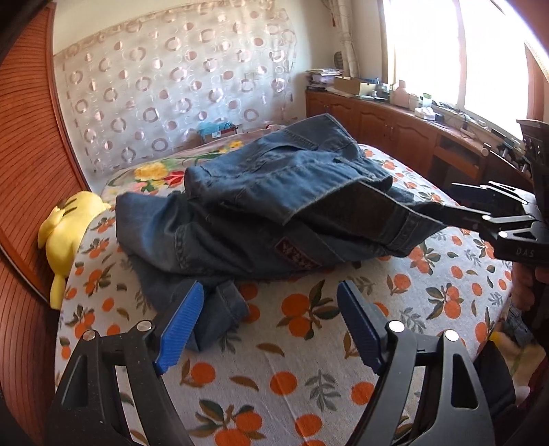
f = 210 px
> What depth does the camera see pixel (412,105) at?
About 113.2 cm
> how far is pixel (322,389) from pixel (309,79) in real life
About 239.1 cm
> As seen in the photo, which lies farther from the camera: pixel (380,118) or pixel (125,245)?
Pixel (380,118)
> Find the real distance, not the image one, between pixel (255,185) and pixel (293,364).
About 14.6 cm
